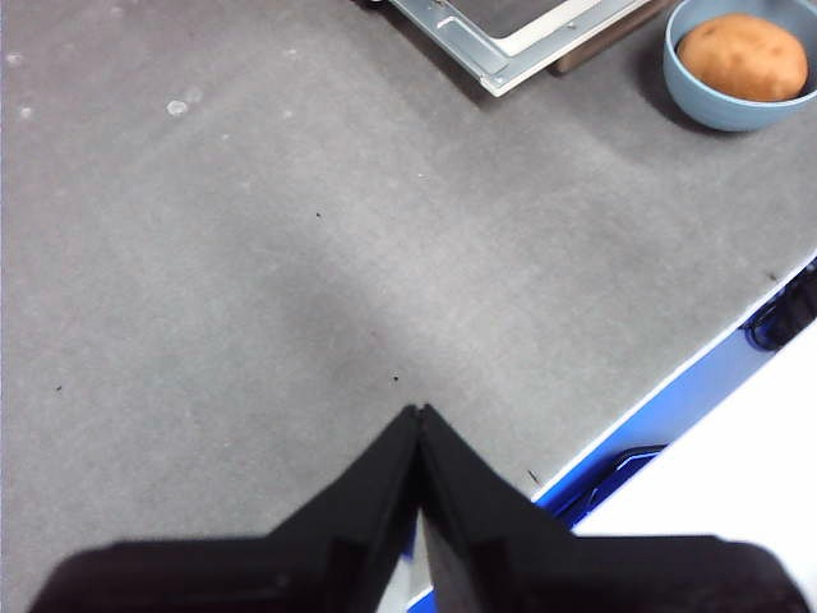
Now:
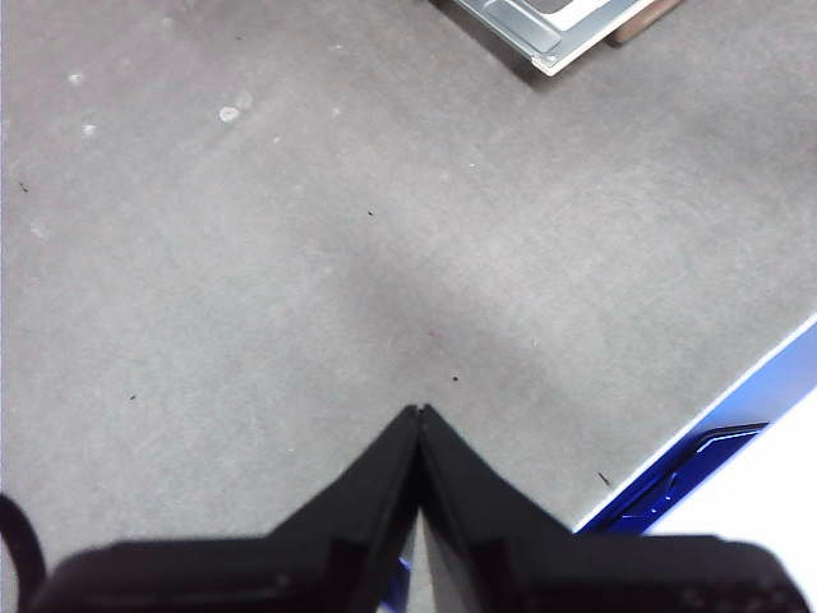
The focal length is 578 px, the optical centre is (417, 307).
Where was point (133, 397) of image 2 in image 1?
[59, 388]
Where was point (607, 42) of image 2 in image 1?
[549, 71]
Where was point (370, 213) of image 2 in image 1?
[318, 215]
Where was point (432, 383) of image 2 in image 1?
[372, 383]
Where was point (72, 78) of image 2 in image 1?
[10, 58]
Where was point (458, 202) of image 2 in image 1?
[405, 209]
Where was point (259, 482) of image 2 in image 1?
[191, 477]
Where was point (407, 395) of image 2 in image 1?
[348, 393]
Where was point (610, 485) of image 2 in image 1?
[539, 483]
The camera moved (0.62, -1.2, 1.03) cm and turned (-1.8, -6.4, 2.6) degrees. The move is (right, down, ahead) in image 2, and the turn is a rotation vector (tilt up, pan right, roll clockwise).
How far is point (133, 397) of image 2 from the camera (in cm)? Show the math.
In image 1: (59, 388)
Lens distortion: small
Corrected for the turn = (59, 388) rotated by (1.8, 6.4, -2.6) degrees = (147, 379)
Shift in y = 379 - 397 = -18 px
Pixels from centre = 379 - 307 = 72 px
Depth = (focal length × move down - pixels from centre × move ahead) / shift = (578 × (-1.2) - 72 × 1.03) / (-18) = (-693.6 - 74.16) / (-18) = -767.76 / (-18) = 42.7 cm
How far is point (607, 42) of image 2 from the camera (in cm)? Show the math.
In image 1: (549, 71)
Lens distortion: small
Corrected for the turn = (549, 71) rotated by (1.8, 6.4, -2.6) degrees = (609, 34)
Shift in y = 34 - 42 = -8 px, too small to triangulate
Depth by eye ≈ 45.6 cm
